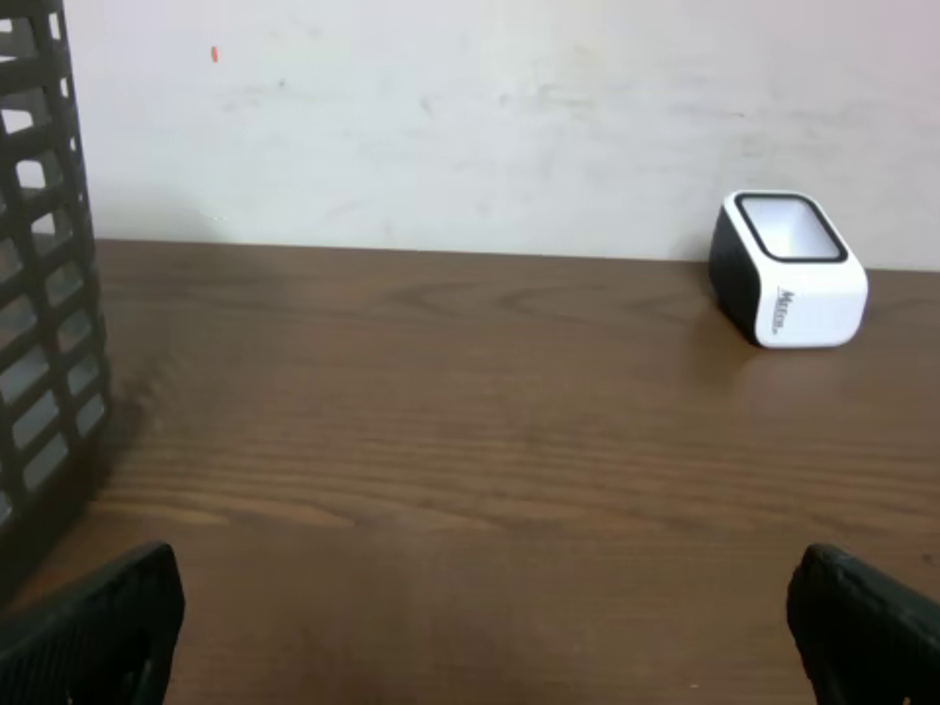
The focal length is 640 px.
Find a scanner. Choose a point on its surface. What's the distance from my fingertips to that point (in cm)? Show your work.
Where the fingertips would meet: at (478, 579), depth ≈ 9.5 cm
Scanner: at (792, 271), depth ≈ 46.4 cm
Forward = object depth − fingertip depth = 46.4 − 9.5 = 36.9 cm
Right of the fingertips ≈ 22.6 cm
Down from the fingertips ≈ -9.4 cm
Distance = √(forward² + right² + down²) = √(36.9² + 22.6² + (-9.4)²) = 44.3 cm
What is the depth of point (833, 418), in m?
0.415
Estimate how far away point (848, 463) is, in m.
0.377
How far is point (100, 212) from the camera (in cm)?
59.7
